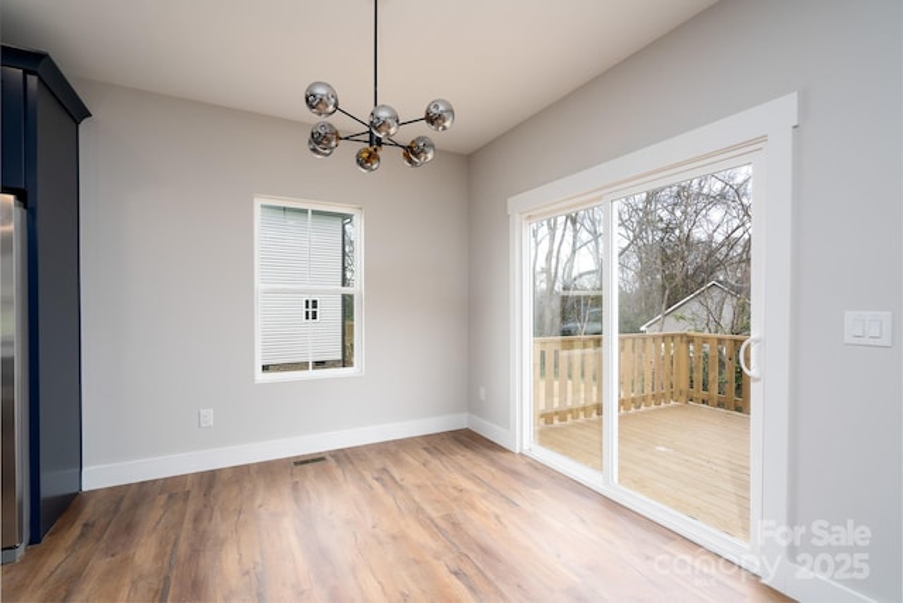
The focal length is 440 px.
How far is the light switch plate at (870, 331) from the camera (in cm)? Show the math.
Edges: (843, 329), (892, 329)
Real span ≈ 18.4 cm
Span in pixels = 892 − 843 = 49 px
Distance from the camera = focal length × real span ÷ span in pixels = 440 × 18.4 ÷ 49 = 165.2 cm
